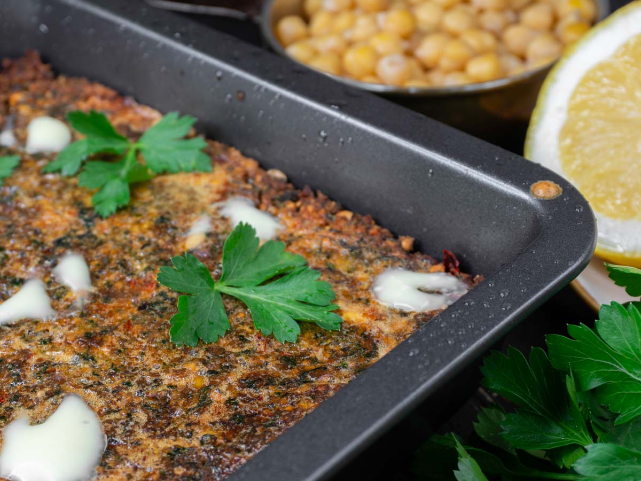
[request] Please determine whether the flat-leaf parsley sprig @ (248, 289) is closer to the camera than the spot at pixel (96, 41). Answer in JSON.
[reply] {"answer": true}
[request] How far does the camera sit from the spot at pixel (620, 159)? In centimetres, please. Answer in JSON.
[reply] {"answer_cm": 34.2}
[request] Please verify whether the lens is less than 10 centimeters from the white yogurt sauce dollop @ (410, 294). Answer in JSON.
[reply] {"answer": false}
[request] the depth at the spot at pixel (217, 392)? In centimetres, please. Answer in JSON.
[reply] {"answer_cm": 28.0}
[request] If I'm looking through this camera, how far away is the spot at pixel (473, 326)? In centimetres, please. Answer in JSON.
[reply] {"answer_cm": 26.1}
